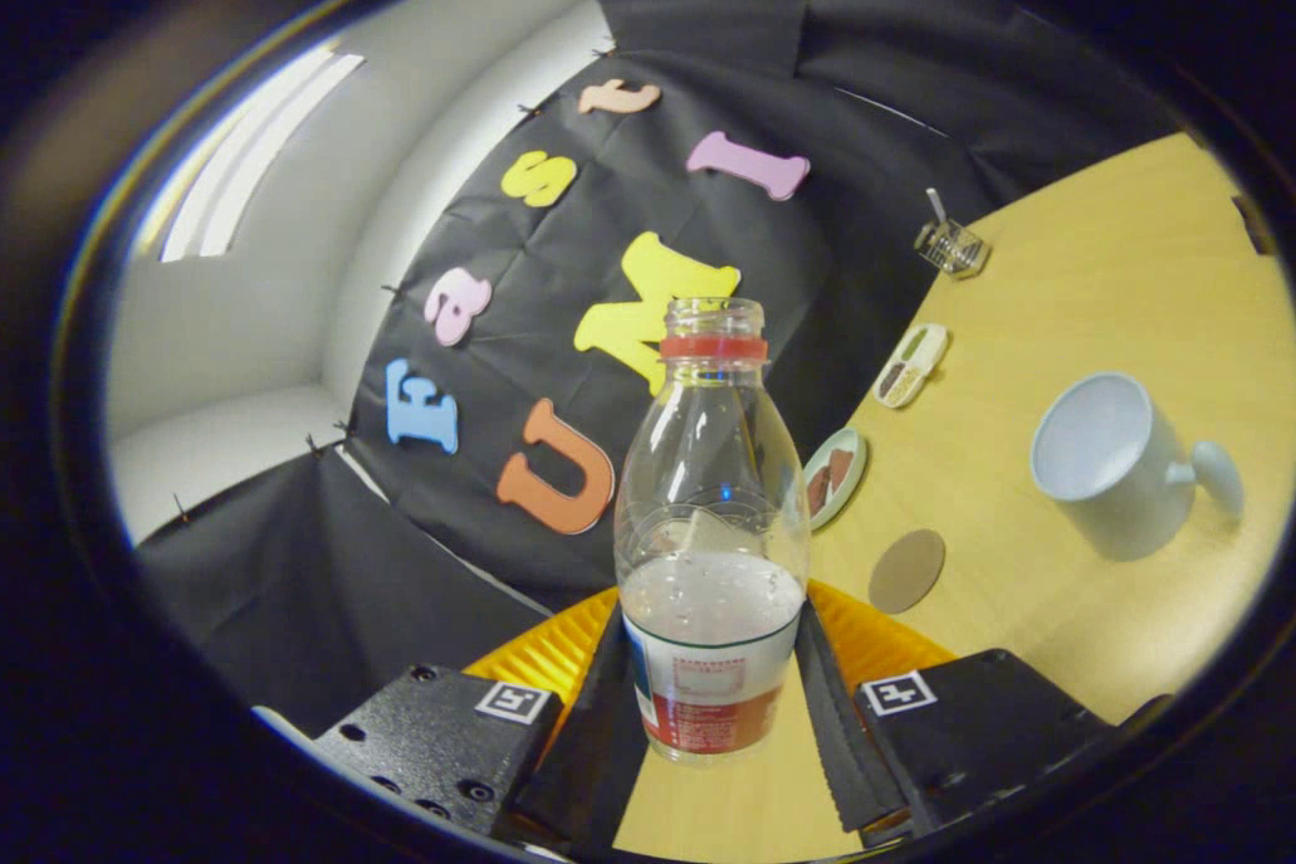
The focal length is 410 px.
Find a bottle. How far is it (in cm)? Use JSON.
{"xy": [712, 522], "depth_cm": 9.9}
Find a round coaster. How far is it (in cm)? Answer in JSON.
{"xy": [913, 560], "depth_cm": 37.5}
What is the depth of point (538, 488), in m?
0.987
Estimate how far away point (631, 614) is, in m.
0.104
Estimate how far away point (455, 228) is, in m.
1.004
